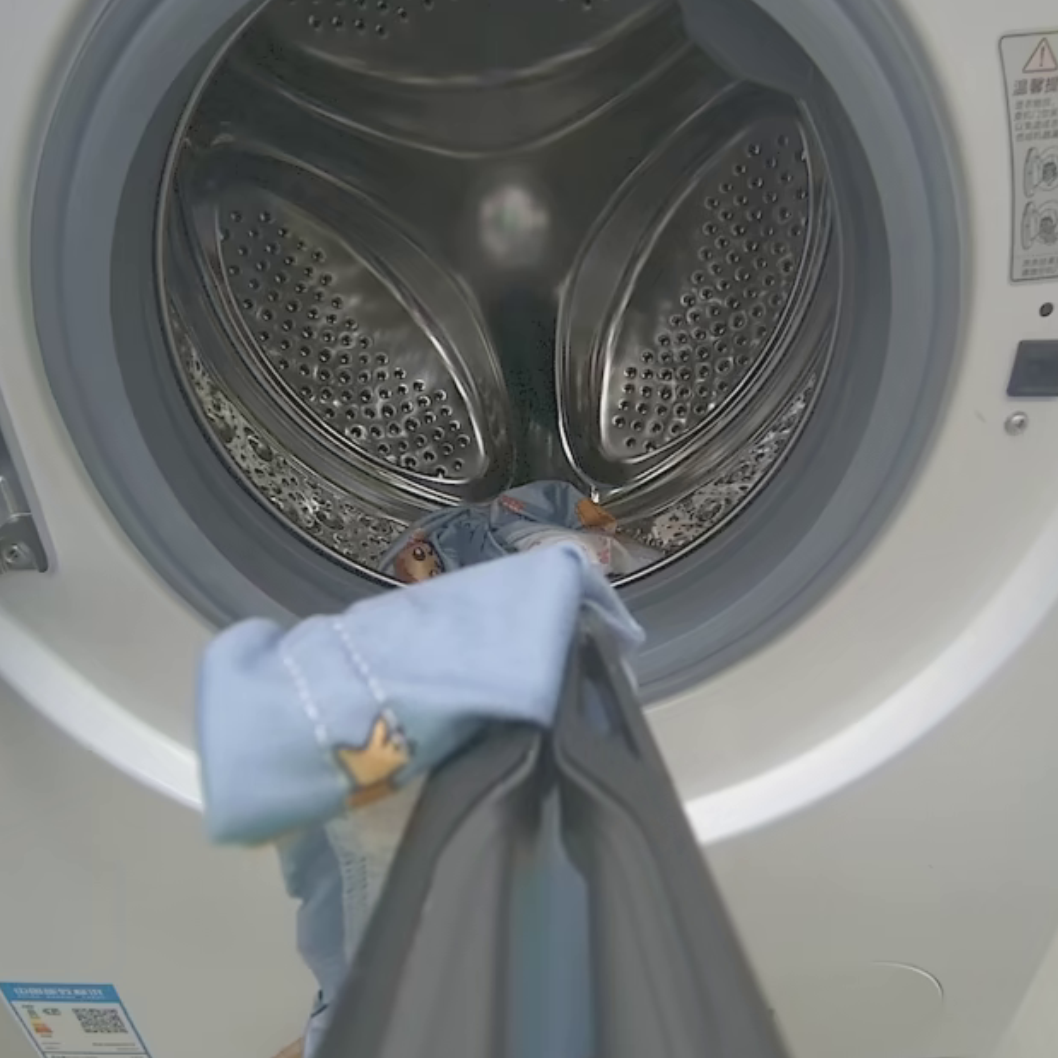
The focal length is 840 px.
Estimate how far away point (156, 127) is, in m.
0.268
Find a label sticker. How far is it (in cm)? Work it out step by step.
Location: (1043, 69)
Edges: (1039, 32), (1051, 277)
Size in pixels = √((1051 − 1039)² + (277 − 32)²) = 245 px
Physical size ≈ 8.0 cm
Distance from the camera = focal length × physical size / size in pixels = 840 × 8.0 / 245 = 27.4 cm
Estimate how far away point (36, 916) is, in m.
0.406
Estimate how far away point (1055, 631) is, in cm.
35.5
